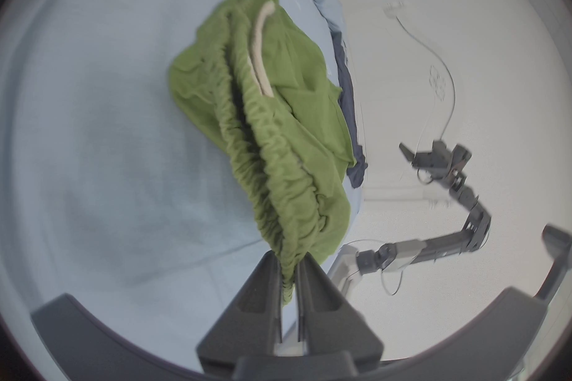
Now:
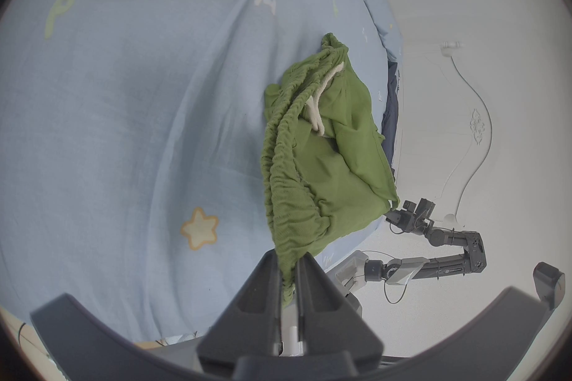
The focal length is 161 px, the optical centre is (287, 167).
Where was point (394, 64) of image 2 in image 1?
[338, 34]
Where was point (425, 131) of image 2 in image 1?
[384, 98]
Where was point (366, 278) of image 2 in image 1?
[361, 272]
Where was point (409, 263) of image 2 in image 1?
[403, 249]
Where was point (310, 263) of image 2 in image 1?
on the gripper
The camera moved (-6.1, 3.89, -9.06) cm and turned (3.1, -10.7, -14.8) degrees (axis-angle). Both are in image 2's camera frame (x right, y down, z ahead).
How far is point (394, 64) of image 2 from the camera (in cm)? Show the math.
In image 1: (338, 34)
Lens distortion: too large to triangulate
Depth by eye ≈ 63.2 cm
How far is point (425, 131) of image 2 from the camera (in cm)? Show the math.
In image 1: (384, 98)
Lens distortion: too large to triangulate
Depth by eye ≈ 82.0 cm
